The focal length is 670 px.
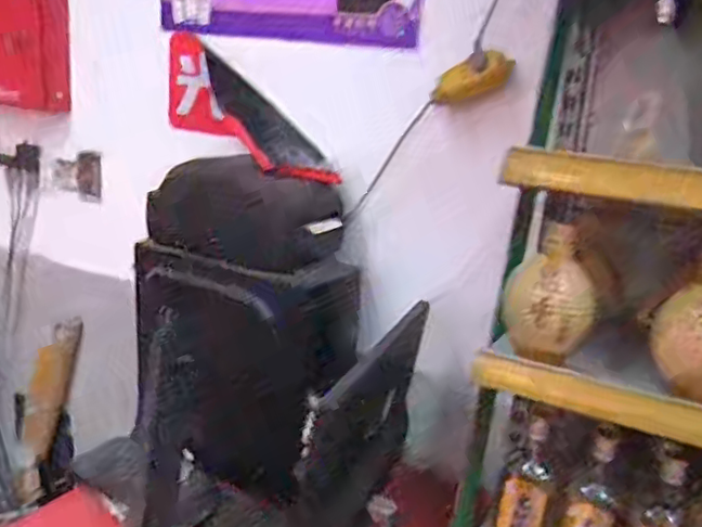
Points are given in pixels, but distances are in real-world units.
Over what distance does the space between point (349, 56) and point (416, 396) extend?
0.629 m

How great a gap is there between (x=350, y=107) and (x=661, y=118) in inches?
24.15

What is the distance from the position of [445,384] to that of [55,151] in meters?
1.100

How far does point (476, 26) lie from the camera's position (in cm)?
103.2

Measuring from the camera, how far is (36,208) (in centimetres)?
176.9

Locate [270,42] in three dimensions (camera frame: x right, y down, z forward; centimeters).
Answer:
(-15.4, -42.3, 129.1)

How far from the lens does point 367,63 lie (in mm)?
1191

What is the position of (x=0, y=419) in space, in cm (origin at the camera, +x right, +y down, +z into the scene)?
(-99.3, 44.1, 192.5)

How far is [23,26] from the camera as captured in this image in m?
1.506

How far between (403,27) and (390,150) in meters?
0.205

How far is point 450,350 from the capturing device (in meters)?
1.189

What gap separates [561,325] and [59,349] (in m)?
1.516

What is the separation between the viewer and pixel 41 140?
5.393 ft

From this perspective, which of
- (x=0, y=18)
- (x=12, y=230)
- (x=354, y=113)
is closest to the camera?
(x=354, y=113)

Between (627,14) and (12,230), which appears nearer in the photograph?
(627,14)

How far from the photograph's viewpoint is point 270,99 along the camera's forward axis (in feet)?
4.333

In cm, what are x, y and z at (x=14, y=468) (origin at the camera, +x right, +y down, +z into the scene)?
(-96.1, 58.7, 194.0)

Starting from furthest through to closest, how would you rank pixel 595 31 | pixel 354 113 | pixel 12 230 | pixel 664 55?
pixel 12 230
pixel 354 113
pixel 595 31
pixel 664 55

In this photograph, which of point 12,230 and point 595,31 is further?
point 12,230

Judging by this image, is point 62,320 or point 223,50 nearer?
point 223,50

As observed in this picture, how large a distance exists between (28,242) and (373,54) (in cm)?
111.7

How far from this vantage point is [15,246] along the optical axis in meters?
1.776

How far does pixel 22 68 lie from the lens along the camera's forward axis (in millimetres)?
1559
